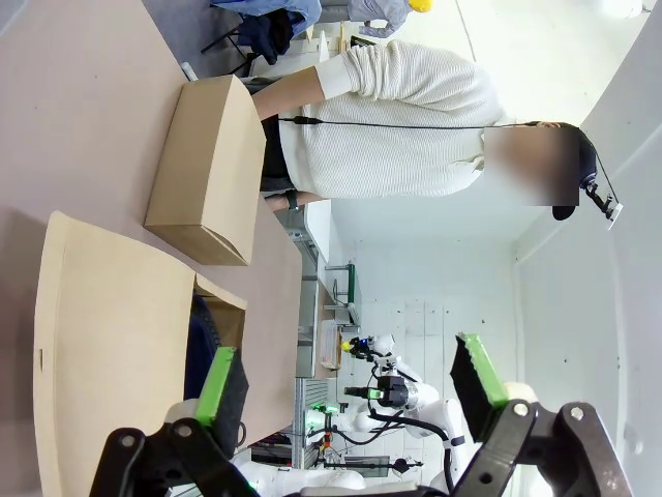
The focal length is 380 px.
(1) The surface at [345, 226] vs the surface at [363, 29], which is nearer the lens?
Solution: the surface at [363, 29]
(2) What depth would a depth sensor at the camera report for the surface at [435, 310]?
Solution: 4.16 m
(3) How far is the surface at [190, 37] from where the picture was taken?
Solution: 1.76 m
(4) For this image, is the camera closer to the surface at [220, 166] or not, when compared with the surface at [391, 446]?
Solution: yes
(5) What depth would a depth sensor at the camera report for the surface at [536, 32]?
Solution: 2.24 m
